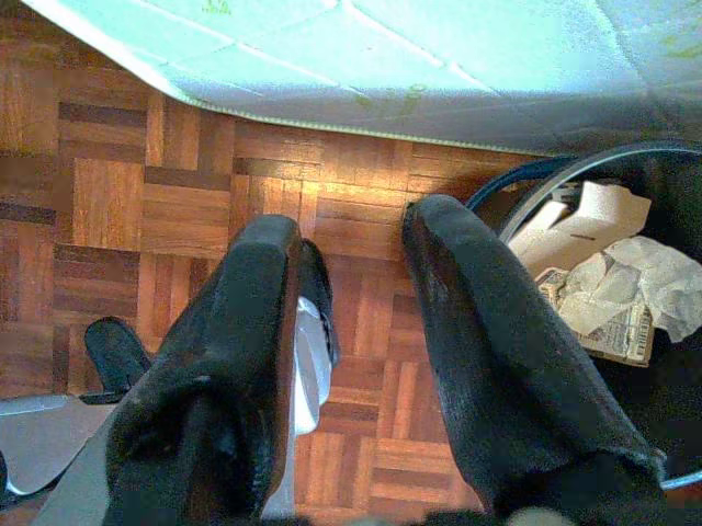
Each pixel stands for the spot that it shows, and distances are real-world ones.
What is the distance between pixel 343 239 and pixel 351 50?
0.380 m

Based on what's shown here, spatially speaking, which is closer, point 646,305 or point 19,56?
point 646,305

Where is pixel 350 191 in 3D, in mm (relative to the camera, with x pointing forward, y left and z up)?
(660, 1, 99)

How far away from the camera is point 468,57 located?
299 mm

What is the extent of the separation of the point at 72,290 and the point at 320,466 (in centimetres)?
48.5

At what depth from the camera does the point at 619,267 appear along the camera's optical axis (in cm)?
44.9

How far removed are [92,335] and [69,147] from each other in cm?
28.6

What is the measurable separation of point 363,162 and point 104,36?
363 mm

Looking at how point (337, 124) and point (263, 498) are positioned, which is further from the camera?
point (337, 124)

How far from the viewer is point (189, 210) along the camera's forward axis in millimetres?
670

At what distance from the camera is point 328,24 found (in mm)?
278

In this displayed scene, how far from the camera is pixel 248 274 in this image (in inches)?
2.68

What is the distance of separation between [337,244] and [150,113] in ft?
1.096

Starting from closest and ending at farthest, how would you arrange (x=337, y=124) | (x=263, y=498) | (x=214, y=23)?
(x=263, y=498) < (x=214, y=23) < (x=337, y=124)

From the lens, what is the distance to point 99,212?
0.672 m

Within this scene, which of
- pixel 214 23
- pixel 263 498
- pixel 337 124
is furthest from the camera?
pixel 337 124

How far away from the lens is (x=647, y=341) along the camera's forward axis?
1.477 feet

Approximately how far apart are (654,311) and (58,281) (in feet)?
2.619

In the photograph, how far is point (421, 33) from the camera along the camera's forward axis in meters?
0.272

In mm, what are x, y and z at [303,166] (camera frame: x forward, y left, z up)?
(656, 71, 136)

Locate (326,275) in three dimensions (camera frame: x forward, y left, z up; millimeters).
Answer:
(678, 38, -27)

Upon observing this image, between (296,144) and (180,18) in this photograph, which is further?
(296,144)

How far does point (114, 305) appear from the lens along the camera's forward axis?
692 millimetres
